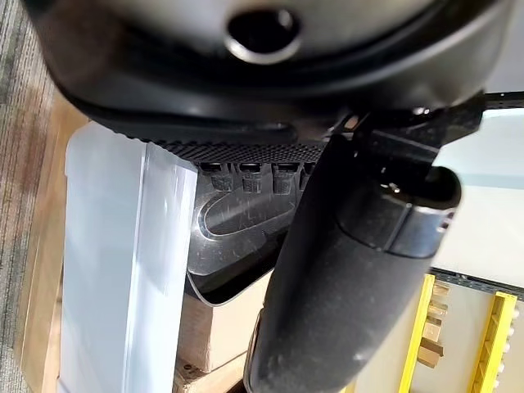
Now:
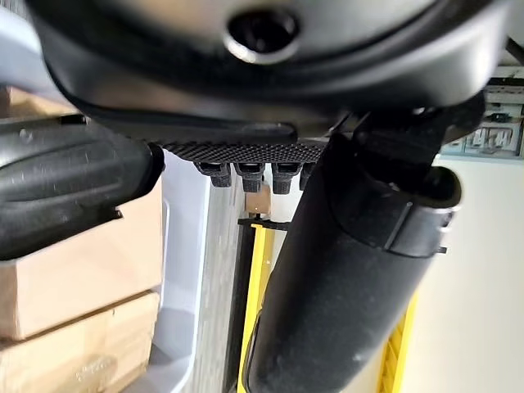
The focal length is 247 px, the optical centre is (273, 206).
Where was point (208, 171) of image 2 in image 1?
on the gripper
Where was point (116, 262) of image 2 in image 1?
hidden
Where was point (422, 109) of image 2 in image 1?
on the gripper
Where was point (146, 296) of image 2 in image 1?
hidden
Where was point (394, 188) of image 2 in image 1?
on the gripper
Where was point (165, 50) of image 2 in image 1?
on the gripper
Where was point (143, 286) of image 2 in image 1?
hidden
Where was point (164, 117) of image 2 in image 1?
on the gripper
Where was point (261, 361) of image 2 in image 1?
on the gripper
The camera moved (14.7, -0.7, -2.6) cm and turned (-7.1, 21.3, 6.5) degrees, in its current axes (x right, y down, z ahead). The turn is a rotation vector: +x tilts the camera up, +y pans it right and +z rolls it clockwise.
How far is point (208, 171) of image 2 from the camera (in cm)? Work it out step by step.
Match in image 1: it moves with the camera, so can't triangulate
Depth by eye ≈ 13.7 cm
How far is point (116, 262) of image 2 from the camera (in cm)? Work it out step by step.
Match in image 1: hidden, so can't triangulate
Depth by eye ≈ 41.8 cm
